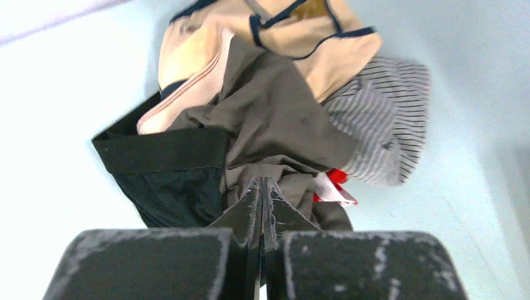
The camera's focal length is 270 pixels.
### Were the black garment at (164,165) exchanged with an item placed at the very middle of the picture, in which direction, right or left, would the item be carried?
left

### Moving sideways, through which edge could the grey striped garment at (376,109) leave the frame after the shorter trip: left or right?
right

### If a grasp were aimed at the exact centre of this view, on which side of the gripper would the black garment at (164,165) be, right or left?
left

